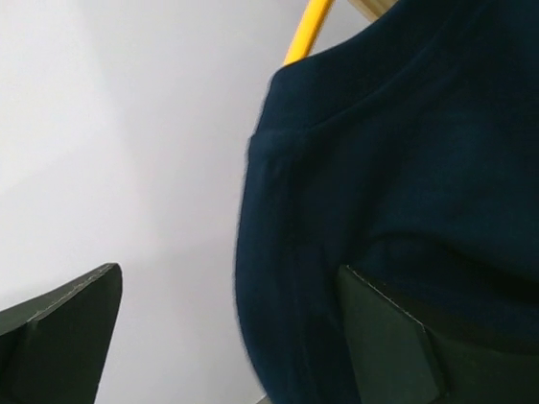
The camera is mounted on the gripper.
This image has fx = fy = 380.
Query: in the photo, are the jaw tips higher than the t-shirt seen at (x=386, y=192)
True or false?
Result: false
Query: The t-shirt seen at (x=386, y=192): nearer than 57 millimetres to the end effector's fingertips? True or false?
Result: false
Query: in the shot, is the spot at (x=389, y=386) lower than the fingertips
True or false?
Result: true
